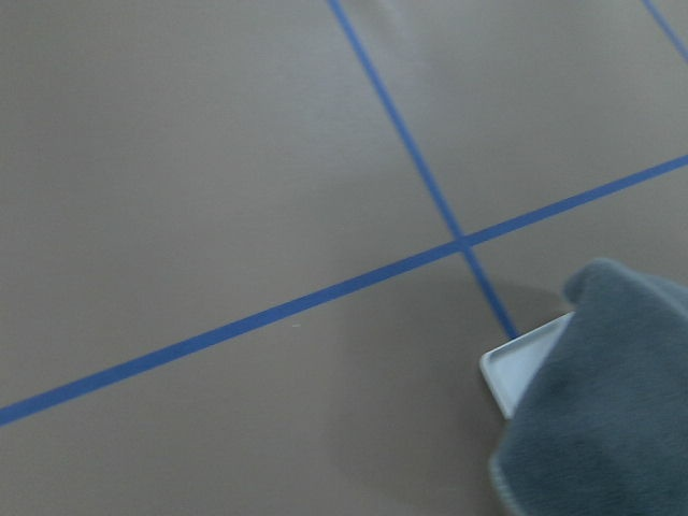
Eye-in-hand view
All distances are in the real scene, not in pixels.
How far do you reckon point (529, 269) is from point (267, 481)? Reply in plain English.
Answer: A straight line from point (529, 269) to point (267, 481) would be 11 inches long.
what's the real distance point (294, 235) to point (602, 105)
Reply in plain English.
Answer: In the real scene, point (294, 235) and point (602, 105) are separated by 14 inches, point to point.
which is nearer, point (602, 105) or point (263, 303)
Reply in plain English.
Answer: Of point (602, 105) and point (263, 303), the one in front from the camera's view is point (263, 303).
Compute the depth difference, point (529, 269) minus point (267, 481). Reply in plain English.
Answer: From the camera, point (529, 269) is more distant than point (267, 481) by 4 inches.
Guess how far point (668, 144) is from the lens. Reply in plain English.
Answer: The picture puts point (668, 144) at a depth of 20 inches.
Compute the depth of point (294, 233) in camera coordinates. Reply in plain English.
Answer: Point (294, 233) has a depth from the camera of 15 inches.
